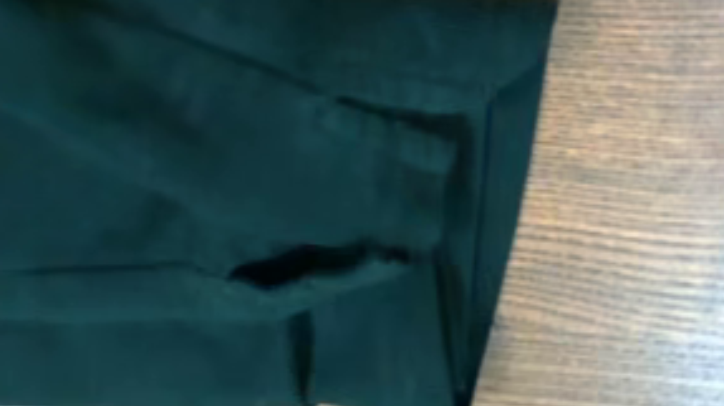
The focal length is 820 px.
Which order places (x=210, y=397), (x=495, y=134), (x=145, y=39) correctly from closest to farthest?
(x=145, y=39), (x=495, y=134), (x=210, y=397)

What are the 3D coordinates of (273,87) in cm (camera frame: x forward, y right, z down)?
(21.3, -2.4, -3.1)

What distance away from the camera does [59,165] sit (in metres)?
0.229

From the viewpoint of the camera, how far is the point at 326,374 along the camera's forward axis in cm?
25.1

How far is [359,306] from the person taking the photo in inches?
9.55

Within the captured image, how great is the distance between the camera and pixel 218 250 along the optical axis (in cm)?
23.3

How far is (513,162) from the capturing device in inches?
9.26

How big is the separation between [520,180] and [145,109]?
10.6cm

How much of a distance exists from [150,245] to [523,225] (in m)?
0.108

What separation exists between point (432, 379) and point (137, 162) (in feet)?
0.361

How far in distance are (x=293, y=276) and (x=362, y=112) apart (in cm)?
5.1

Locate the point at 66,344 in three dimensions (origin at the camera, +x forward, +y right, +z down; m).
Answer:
(0.256, -0.096, 0.046)

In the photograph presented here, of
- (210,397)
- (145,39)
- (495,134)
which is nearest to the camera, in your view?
(145,39)

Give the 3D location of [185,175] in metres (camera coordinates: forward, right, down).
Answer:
(0.209, -0.046, -0.007)

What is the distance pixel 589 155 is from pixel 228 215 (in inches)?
3.97

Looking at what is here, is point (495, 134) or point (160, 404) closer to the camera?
point (495, 134)

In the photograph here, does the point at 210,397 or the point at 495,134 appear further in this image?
the point at 210,397

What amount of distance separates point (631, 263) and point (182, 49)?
14.1 centimetres

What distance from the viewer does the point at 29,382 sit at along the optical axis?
262 mm

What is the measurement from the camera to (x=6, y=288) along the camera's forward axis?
9.59 inches

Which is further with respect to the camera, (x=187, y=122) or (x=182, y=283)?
(x=182, y=283)

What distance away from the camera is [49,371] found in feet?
0.854

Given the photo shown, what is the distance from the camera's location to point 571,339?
261 mm
